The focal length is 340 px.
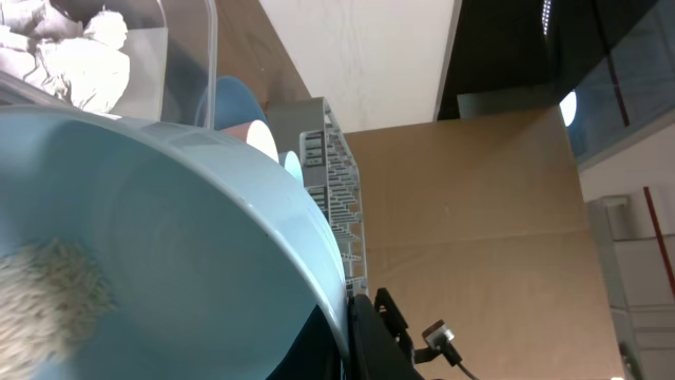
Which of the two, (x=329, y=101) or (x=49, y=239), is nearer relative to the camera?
(x=49, y=239)

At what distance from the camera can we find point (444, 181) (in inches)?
45.72

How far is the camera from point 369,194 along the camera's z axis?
3.881 ft

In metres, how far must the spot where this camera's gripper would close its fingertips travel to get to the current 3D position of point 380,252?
1.058

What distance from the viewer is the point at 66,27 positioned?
0.616ft

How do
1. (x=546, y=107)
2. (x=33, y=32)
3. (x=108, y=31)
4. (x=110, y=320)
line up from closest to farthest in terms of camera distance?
(x=110, y=320)
(x=33, y=32)
(x=108, y=31)
(x=546, y=107)

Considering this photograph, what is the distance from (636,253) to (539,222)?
6.085ft

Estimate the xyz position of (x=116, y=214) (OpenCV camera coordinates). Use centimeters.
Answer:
(-7.9, 0.9, 12.0)

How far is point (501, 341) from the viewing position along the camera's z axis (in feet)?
3.329

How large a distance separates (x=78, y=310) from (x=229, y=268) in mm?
55

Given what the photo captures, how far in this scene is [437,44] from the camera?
2.644ft

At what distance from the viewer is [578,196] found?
1.084 m

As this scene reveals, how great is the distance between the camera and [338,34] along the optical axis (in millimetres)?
706

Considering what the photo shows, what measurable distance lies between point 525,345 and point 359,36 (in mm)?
974

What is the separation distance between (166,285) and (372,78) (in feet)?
2.753

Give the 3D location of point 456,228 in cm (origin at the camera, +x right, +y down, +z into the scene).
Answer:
(37.8, 12.4, 111.6)

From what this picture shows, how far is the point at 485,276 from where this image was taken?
3.500 ft

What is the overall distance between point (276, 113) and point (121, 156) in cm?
50.4

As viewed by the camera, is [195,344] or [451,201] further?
[451,201]

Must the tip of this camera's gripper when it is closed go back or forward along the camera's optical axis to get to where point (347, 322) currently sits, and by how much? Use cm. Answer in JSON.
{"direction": "back", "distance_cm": 1.9}

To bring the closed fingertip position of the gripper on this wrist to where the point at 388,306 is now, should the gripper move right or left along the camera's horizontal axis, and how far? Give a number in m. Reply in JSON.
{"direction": "right", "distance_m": 0.072}

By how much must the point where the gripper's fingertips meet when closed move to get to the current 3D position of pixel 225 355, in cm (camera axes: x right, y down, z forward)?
(-4.5, 3.2, 4.0)

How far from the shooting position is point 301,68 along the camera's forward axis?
2.638 feet

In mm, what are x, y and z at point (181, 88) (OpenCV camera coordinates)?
(-101, -66, 218)

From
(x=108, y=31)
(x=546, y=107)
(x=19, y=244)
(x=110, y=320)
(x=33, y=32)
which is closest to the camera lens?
(x=19, y=244)

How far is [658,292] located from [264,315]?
9.932 ft

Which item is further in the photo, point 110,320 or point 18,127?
point 110,320
